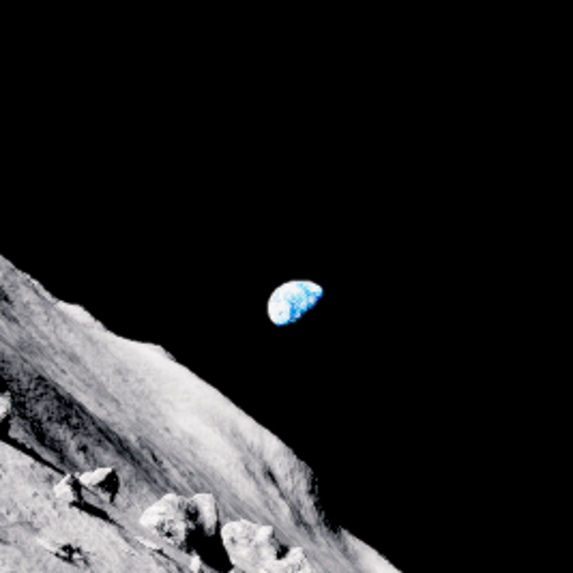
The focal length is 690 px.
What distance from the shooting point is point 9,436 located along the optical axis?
2498 inches

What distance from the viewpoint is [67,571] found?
105 ft

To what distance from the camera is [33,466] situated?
181 ft

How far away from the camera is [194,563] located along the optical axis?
54509 mm

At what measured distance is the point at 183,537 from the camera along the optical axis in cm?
6942

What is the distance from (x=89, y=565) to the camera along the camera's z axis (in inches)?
1411

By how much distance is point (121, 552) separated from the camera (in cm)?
4374
